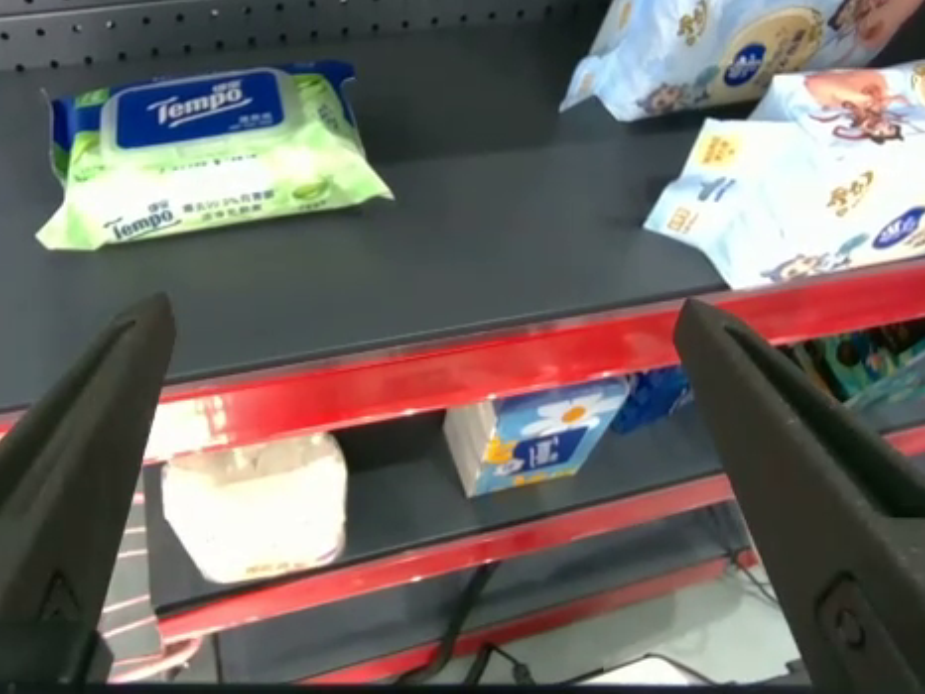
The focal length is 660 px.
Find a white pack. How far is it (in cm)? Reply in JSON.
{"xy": [251, 506], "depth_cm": 58.2}
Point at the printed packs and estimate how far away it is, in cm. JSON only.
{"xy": [828, 169], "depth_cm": 32.3}
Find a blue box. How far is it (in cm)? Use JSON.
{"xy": [542, 427], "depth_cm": 63.0}
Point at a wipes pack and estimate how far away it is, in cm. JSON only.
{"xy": [207, 149], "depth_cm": 37.0}
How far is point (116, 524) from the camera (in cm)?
9.9
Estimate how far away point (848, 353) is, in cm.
79.3
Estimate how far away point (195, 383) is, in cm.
34.7
